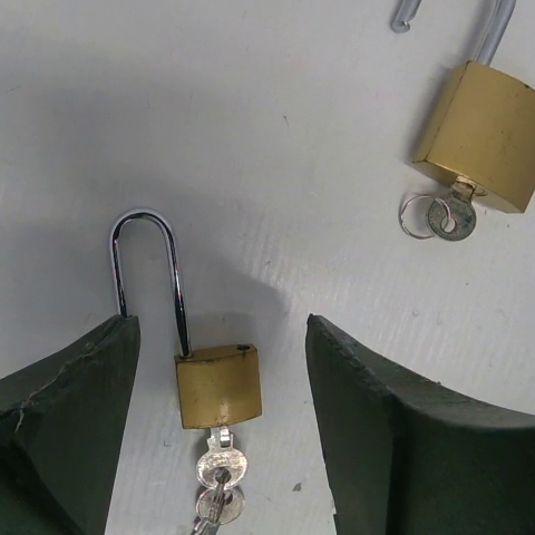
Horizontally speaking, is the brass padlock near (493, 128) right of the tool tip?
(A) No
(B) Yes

B

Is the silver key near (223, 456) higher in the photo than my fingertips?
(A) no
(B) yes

A

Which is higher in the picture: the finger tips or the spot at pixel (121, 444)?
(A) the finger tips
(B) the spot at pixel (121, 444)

A

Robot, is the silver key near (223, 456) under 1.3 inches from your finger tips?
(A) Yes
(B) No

B

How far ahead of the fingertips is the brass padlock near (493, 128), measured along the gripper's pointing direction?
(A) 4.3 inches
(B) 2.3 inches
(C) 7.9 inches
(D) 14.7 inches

B

